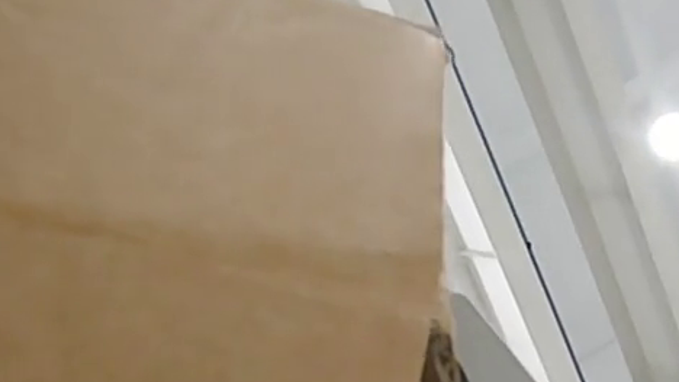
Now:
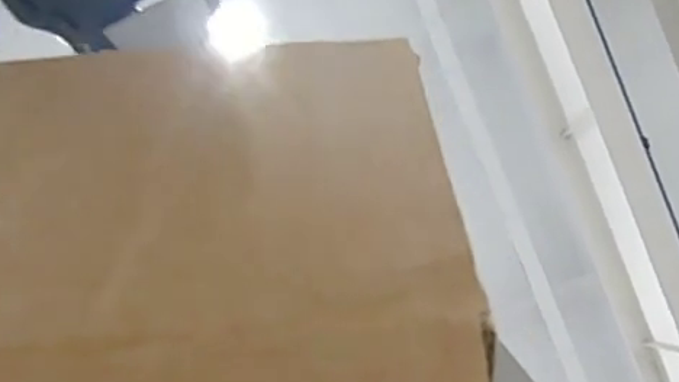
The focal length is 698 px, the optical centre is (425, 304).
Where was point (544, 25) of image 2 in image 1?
out of view
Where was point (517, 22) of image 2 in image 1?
out of view
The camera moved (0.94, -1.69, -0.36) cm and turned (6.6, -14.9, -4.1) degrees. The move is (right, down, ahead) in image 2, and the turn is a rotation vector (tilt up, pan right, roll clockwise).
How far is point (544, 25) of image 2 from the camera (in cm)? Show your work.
Match in image 1: out of view, so can't triangulate
Depth ≈ 420.3 cm
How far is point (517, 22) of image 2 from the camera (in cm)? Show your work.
Match in image 1: out of view, so can't triangulate
Depth ≈ 447.0 cm
